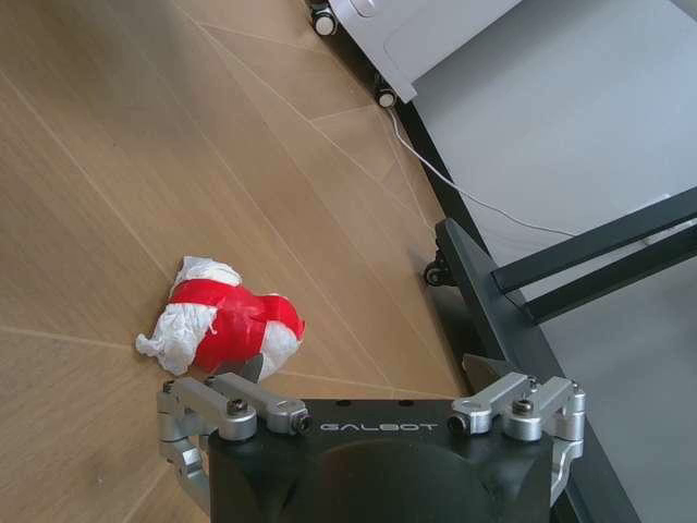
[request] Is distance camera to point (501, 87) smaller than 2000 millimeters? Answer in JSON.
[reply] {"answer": true}
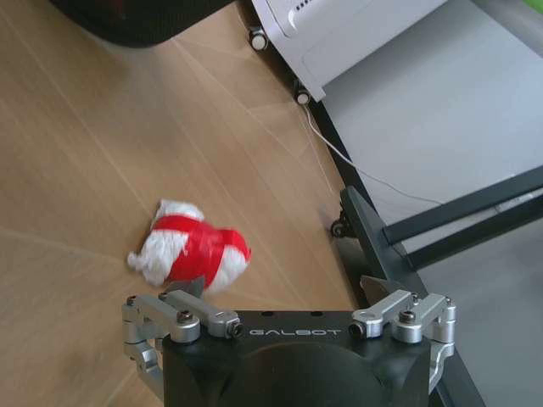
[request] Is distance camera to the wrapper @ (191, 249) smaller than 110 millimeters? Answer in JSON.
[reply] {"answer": false}
